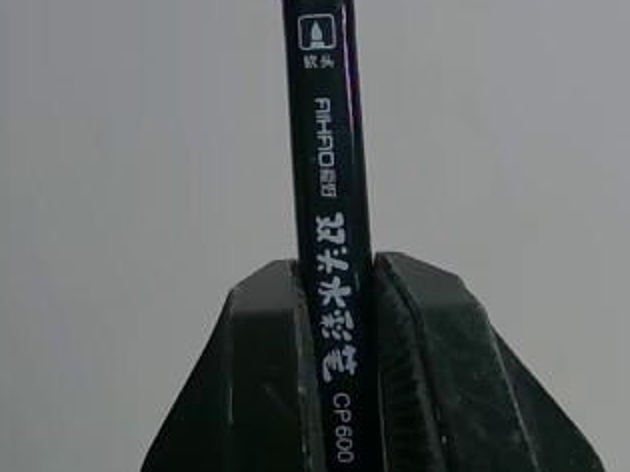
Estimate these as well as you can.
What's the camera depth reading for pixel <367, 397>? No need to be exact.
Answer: 4 inches.
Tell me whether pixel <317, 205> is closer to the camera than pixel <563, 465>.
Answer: No.
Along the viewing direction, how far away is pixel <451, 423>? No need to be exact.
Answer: 3 inches.
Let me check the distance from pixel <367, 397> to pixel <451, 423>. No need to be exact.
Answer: 1 inch.
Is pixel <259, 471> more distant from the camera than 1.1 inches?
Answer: Yes.
